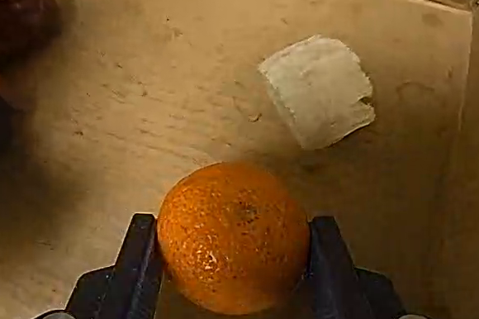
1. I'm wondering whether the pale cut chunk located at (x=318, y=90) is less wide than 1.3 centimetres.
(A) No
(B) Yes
A
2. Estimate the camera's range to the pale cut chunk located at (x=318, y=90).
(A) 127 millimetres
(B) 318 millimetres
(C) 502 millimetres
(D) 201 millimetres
A
